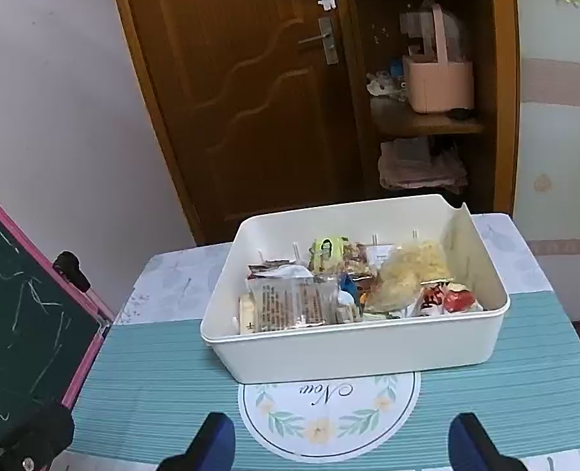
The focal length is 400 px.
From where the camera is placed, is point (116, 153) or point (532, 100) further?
point (116, 153)

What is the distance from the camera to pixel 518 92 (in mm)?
766

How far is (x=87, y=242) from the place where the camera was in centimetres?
120.1

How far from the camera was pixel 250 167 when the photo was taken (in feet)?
5.592

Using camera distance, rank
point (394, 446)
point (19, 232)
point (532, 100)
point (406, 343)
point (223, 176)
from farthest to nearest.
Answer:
point (223, 176) > point (532, 100) > point (19, 232) > point (406, 343) > point (394, 446)

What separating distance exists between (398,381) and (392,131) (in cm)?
75.4

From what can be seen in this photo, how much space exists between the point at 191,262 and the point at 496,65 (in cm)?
76.4

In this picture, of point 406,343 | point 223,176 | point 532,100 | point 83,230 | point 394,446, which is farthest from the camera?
point 223,176

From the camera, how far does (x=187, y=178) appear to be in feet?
5.826

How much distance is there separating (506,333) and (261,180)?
1433 mm

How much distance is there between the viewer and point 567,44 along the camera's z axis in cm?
68.2

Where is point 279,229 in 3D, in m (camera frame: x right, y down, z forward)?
(-0.015, -0.009, 0.576)

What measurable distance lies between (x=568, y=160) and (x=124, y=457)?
1.114 m

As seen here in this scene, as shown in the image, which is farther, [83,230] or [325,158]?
[325,158]

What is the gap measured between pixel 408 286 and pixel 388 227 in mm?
144

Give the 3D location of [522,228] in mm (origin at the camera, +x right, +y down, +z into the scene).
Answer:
(635, -45, 964)

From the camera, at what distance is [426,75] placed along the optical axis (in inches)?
37.23

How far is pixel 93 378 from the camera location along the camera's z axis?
0.494 m

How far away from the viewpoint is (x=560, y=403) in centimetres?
29.8

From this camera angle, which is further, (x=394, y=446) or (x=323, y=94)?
(x=323, y=94)

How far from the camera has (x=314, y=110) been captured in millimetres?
1527

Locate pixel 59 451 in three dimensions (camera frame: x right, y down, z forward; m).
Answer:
(-0.089, 0.073, 0.113)

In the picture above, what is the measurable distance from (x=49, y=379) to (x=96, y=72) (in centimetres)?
110.4
